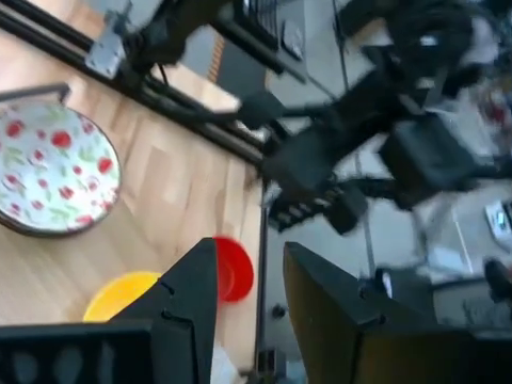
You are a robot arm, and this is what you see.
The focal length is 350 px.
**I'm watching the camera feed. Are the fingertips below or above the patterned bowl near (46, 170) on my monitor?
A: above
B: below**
B

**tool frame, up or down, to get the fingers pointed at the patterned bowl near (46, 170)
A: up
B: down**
B

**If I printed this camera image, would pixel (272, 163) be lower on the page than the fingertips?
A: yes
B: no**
B

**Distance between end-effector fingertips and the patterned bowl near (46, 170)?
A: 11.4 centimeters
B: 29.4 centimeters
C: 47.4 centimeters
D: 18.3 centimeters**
B

